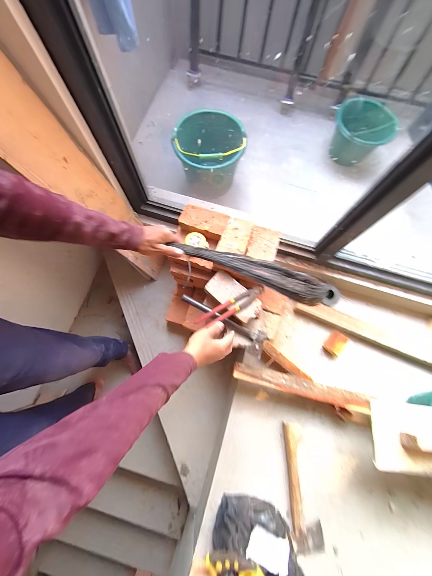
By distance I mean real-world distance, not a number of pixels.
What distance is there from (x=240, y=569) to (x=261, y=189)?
131.7 cm

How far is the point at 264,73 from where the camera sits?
3.796ft

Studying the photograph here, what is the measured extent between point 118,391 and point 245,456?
1.886 feet

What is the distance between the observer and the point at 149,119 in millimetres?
1096

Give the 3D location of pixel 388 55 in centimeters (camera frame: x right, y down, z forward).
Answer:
(80.0, -108.2, 101.9)

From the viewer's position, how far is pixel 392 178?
17.21 inches

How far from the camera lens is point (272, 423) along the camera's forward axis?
28.02 inches

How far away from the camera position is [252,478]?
66.7 centimetres

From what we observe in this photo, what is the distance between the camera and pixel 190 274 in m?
0.741

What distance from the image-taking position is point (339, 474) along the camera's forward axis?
2.146 ft

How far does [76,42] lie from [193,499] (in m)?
1.236

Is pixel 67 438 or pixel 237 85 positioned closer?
pixel 67 438

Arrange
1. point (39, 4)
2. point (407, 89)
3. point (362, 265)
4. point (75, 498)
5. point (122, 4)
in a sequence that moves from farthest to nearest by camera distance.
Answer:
1. point (407, 89)
2. point (362, 265)
3. point (122, 4)
4. point (39, 4)
5. point (75, 498)

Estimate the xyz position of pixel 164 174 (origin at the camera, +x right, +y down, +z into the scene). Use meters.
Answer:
(-0.257, -0.569, 1.099)

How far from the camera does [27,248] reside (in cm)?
72.9

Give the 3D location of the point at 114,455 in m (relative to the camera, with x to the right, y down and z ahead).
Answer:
(-0.128, 0.210, 0.276)

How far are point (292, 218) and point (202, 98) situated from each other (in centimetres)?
80.0

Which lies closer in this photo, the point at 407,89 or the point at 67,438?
the point at 67,438

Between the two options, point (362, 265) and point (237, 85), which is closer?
point (362, 265)

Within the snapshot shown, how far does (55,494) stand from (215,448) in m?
0.703

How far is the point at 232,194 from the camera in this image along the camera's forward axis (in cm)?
109.7

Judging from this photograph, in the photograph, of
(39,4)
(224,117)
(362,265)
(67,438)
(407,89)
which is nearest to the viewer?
(67,438)

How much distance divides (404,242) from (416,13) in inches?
37.05
